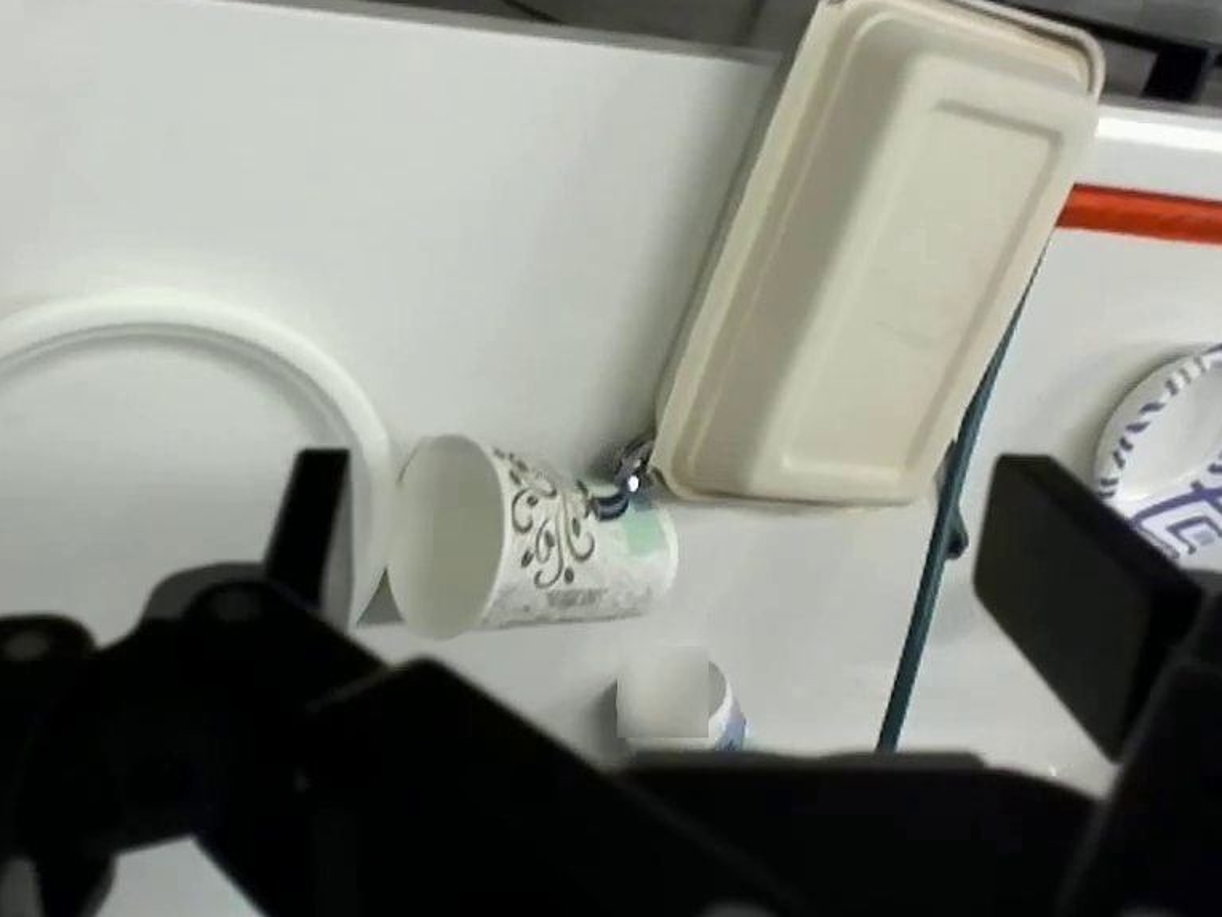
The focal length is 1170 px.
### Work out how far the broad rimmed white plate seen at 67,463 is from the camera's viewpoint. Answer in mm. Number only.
472

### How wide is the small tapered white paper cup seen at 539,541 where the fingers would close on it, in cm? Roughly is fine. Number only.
7

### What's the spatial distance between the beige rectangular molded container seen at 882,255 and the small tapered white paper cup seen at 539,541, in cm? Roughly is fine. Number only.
18

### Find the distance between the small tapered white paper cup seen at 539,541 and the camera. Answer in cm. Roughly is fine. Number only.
48

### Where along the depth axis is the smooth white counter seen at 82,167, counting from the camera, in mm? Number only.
422

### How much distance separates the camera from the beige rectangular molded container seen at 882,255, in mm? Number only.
472

